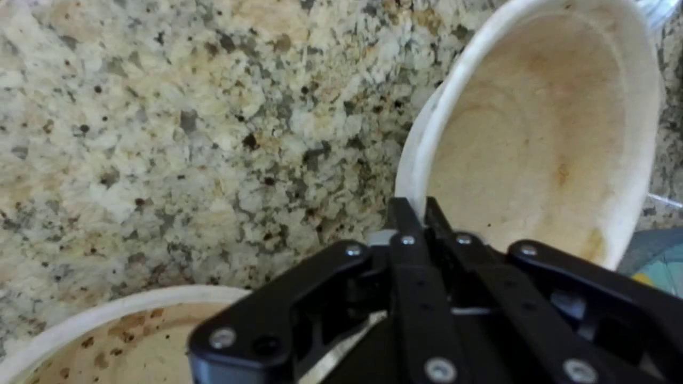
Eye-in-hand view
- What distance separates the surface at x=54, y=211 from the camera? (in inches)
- Maybe 8.4 in.
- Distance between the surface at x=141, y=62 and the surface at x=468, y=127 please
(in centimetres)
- Close to 18.8 cm.
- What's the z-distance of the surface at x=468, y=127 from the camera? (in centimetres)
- Roughly 24.1 cm from the viewpoint.
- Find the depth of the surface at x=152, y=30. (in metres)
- I'd say 0.201 m.
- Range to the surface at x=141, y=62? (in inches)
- Somewhere near 8.0 in.
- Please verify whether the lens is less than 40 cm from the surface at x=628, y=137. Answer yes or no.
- yes
